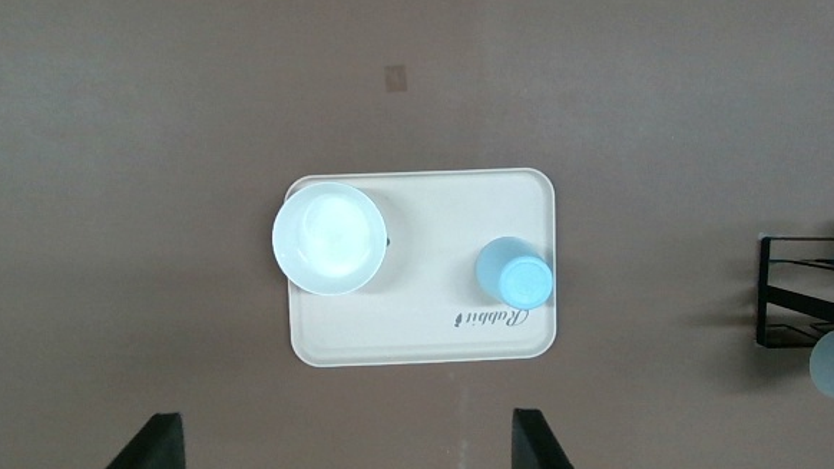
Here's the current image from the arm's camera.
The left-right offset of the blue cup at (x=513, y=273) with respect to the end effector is fourteen centimetres to the right.
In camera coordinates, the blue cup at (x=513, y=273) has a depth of fifty-five centimetres.
